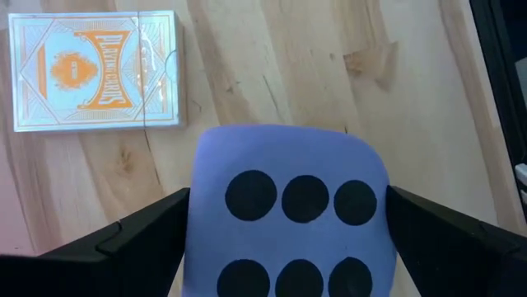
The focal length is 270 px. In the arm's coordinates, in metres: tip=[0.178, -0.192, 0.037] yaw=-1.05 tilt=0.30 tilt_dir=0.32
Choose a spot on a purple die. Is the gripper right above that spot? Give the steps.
Purple die: at (288, 219)
Where the gripper would land: (290, 197)
Gap right in the picture: about -0.002 m
Gap up in the picture: about -0.006 m
Picture right, in the arm's axes = (cos(yaw), sin(yaw)) = (cos(-1.05), sin(-1.05)) = (0.498, -0.867)
Picture up, in the arm's axes = (-sin(yaw), cos(yaw)) = (0.867, 0.498)
Move = gap right * picture right + gap up * picture up = -0.002 * (0.498, -0.867) + (-0.006) * (0.867, 0.498) = (-0.006, -0.001) m
Target = tip + move = (0.178, -0.192) + (-0.006, -0.001) = (0.172, -0.193) m
Length of the move = sqrt((-0.006)^2 + (-0.001)^2) = 0.006 m
Lined up (within 0.02 m)? 0.006 < 0.02, so yes
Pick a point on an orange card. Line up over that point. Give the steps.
Orange card: at (96, 70)
Where the gripper would land: (290, 197)
Gap right in the picture: about -0.099 m
Gap up in the picture: about 0.061 m
Picture right, in the arm's axes = (cos(yaw), sin(yaw)) = (cos(-1.05), sin(-1.05)) = (0.498, -0.867)
Picture up, in the arm's axes = (-sin(yaw), cos(yaw)) = (0.867, 0.498)
Move = gap right * picture right + gap up * picture up = -0.099 * (0.498, -0.867) + 0.061 * (0.867, 0.498) = (0.004, 0.116) m
Target = tip + move = (0.178, -0.192) + (0.004, 0.116) = (0.182, -0.076) m
Length of the move = sqrt(0.004^2 + 0.116^2) = 0.116 m
Lined up before moving (within 0.02 m)? 0.116 >= 0.02, so no
